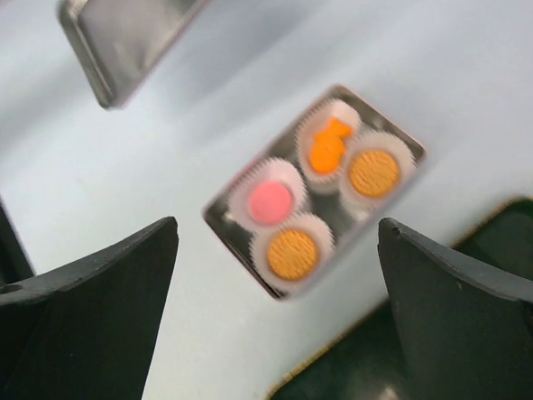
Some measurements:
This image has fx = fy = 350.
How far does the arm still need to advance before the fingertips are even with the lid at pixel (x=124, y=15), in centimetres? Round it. 20
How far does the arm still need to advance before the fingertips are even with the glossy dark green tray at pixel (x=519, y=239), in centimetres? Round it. 8
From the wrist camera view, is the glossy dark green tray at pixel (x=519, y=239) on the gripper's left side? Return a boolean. False
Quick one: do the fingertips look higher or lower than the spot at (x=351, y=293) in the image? Higher
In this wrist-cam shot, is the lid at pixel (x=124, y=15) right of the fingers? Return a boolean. False
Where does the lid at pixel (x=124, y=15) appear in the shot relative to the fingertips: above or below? Above
